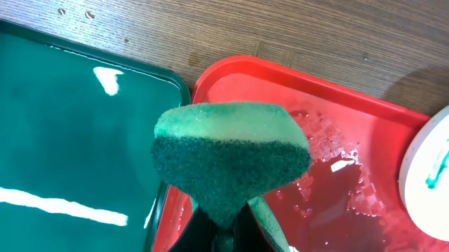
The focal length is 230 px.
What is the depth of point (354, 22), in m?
0.226
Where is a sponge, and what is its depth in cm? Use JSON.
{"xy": [229, 150], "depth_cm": 6.7}
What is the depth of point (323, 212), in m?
0.252
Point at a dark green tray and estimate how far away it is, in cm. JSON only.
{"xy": [83, 189], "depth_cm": 21.2}
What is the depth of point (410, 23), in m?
0.234
